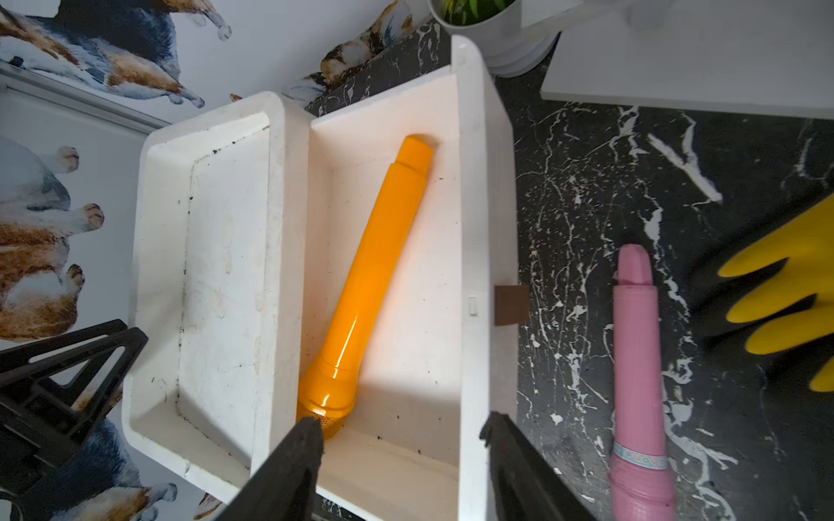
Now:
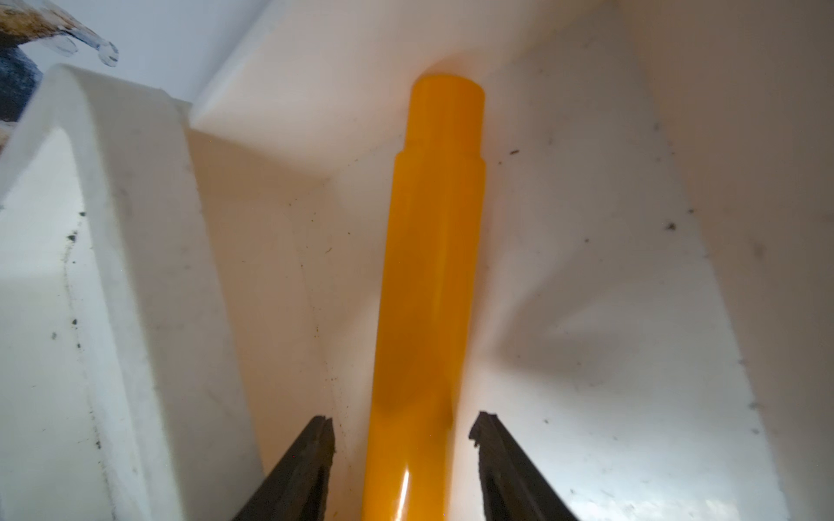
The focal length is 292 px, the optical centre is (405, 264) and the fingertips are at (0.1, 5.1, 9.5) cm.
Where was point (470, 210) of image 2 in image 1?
[411, 197]
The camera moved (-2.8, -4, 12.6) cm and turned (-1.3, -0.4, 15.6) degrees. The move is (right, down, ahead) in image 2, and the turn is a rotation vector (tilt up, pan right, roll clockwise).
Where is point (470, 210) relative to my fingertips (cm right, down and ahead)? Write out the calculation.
In image 1: (411, 197)
Lens distortion: small
Without the rotation = (411, 197) rotated by (1.3, 0.4, -15.6) degrees = (394, 191)
Shift in x = 394 - 470 = -76 px
Pixels from centre = 394 - 405 = -11 px
Depth = (focal length * move right - pixels from centre * move ahead) / shift = (292 * (-2.8) - (-11) * 12.6) / (-76) = (-817.6 - (-138.6)) / (-76) = -679 / (-76) = 8.9 cm
Right of the camera ~ 2.0 cm
Down from the camera ~ -1.5 cm
Offset = (right, down, depth) - fingertips = (2.0, -1.5, 8.9) - (0.1, 5.1, 9.5) = (1.9, -6.6, -0.6) cm
Between the fingers? no
